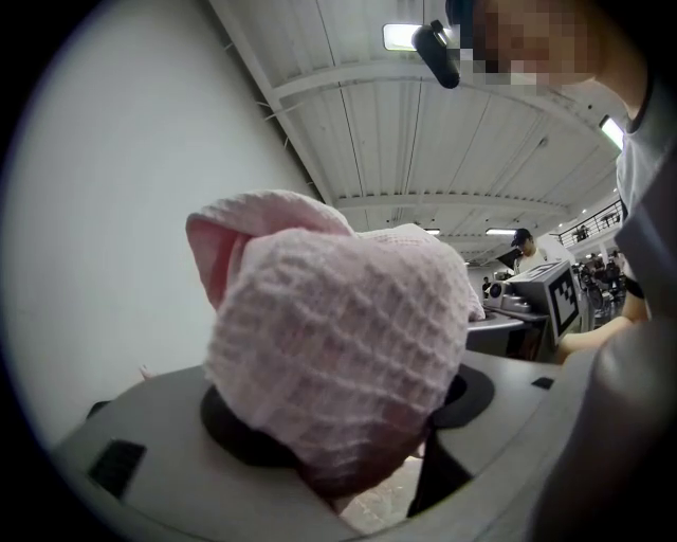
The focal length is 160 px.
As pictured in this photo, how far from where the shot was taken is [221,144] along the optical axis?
78.6cm

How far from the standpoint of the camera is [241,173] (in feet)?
3.385

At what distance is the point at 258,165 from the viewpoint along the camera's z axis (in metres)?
1.212

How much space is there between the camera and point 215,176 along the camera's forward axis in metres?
0.802

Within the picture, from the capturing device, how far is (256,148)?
1.142 m

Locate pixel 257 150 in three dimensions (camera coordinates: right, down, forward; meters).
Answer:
(-0.785, -1.097, 1.159)

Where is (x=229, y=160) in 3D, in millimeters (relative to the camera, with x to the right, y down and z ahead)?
(-838, -808, 885)

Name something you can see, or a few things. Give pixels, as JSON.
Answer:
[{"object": "pink weave", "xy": [339, 338]}]

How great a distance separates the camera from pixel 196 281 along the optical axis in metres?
0.715

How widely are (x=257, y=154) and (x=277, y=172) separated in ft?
1.163

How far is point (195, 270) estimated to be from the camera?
2.325ft

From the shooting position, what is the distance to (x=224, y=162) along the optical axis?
853 mm
